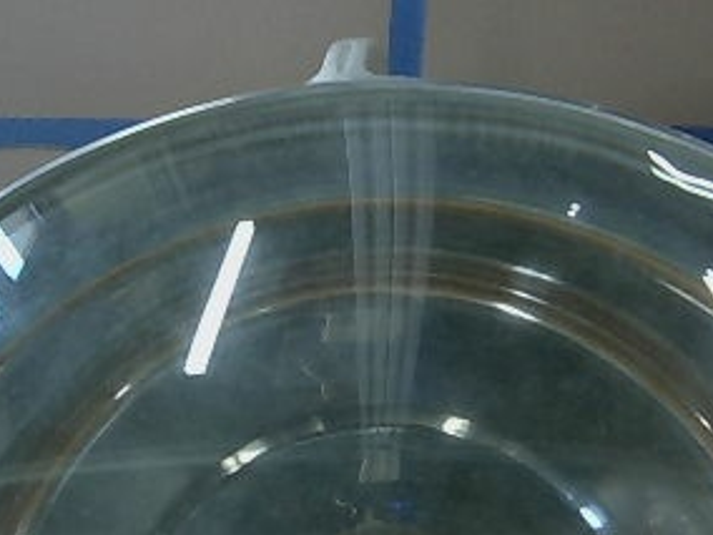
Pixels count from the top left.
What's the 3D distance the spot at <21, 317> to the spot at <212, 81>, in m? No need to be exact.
0.14 meters

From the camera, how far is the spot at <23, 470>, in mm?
235 millimeters

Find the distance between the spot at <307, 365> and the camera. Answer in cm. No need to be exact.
26 centimeters

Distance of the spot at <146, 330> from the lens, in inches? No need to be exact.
9 inches

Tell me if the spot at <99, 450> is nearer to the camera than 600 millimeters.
yes

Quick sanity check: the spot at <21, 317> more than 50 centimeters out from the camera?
no

